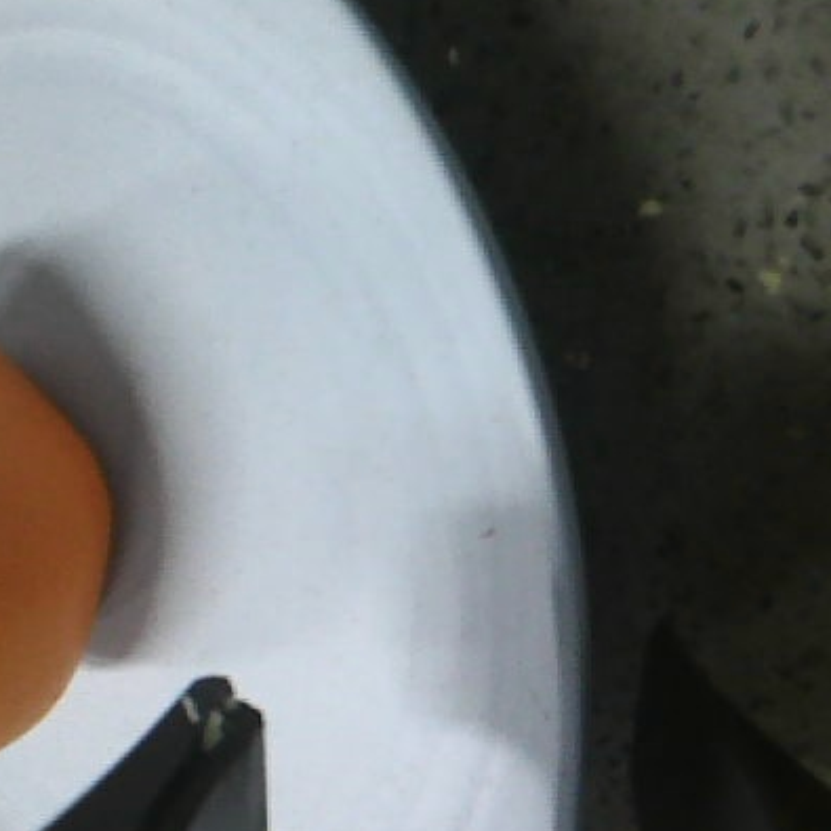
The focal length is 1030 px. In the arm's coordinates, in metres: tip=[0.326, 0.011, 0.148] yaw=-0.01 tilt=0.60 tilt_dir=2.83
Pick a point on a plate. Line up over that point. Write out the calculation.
Plate: pixel (186, 194)
Going straight down, the gripper lands at: (536, 685)
Offset right in the image ≈ -0.064 m
Offset up in the image ≈ 0.065 m
Image right, in the arm's axes = (cos(yaw), sin(yaw)) = (cos(-0.01), sin(-0.01)) = (1.000, -0.010)
Image up, in the arm's axes = (-sin(yaw), cos(yaw)) = (0.010, 1.000)
Move = offset right · image right + offset up · image up = -0.064 · (1.000, -0.010) + 0.065 · (0.010, 1.000) = (-0.063, 0.066) m
Goal = tip + move = (0.326, 0.011) + (-0.063, 0.066) = (0.263, 0.077) m
Length of the move = √((-0.063)² + 0.066²) = 0.091 m
Already lined up (within 0.02 m)? 0.091 ≥ 0.02, so no
